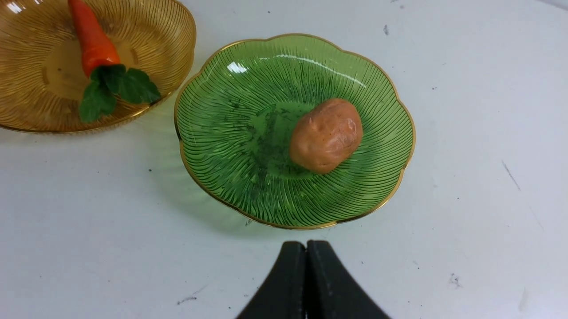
What's the depth to the green plate at (222, 115)?
45.8 cm

In this picture, how far from the camera is the spot at (98, 192)?
40.1 cm

Camera-to-spot at (546, 293) range?
40.0 cm

What's the z-distance of the spot at (340, 112) from the camera?
40.8 cm

depth check: the spot at (419, 192) beyond the spot at (389, 48)?
no

please estimate depth for the spot at (208, 283)
37.0 cm

How far is the spot at (20, 152) located from the green plate at (222, 115)?
20.8 cm

